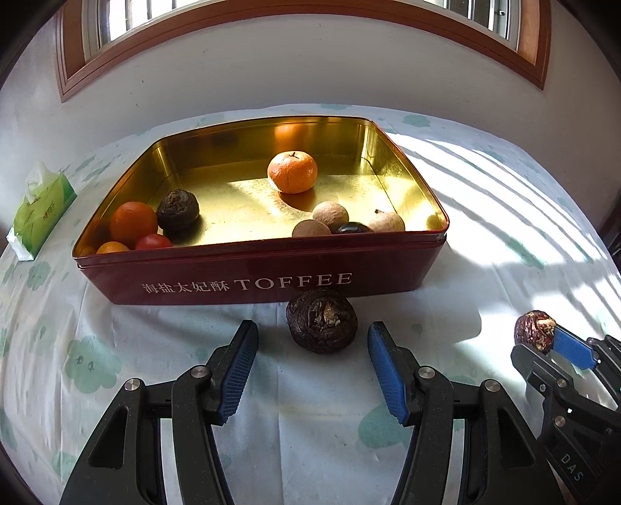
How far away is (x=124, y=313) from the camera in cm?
12.6

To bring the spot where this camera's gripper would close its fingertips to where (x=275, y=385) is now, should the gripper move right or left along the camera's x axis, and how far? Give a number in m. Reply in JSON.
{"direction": "left", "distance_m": 0.018}

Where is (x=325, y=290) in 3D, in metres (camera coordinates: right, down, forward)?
(0.007, 0.014, 0.122)

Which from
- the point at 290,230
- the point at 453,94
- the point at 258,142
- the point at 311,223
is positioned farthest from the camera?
the point at 453,94

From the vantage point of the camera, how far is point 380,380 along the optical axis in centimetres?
9.3

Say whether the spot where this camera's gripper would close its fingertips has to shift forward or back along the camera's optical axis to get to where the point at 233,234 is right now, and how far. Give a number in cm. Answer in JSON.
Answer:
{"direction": "forward", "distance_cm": 4.1}

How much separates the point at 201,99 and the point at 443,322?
0.65m

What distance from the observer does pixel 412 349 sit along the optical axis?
0.388ft

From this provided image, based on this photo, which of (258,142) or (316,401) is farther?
(258,142)

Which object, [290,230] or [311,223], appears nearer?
[311,223]

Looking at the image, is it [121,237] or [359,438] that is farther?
[121,237]

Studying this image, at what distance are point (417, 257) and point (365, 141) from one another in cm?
16.6

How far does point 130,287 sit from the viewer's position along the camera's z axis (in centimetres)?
11.5

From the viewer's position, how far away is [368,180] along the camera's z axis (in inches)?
8.60

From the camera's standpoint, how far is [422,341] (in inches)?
4.76

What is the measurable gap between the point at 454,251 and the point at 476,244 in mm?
30

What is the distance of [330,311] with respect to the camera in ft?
0.36

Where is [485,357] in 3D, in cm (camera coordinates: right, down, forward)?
(10.8, 5.9, 11.0)

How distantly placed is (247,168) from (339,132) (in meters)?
0.10

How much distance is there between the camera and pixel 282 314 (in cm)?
13.3

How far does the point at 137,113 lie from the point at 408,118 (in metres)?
0.69

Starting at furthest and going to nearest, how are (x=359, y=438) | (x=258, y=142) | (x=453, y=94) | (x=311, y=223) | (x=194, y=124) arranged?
(x=453, y=94) → (x=194, y=124) → (x=258, y=142) → (x=311, y=223) → (x=359, y=438)

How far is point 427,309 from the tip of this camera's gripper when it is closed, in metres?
0.07

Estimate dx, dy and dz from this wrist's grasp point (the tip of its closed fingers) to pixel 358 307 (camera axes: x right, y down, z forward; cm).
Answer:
(2.8, -0.8, 0.5)

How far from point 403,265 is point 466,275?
0.07m

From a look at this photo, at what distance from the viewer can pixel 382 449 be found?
3.34 inches

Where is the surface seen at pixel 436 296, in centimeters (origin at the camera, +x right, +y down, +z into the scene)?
(8.1, 2.2, 13.9)
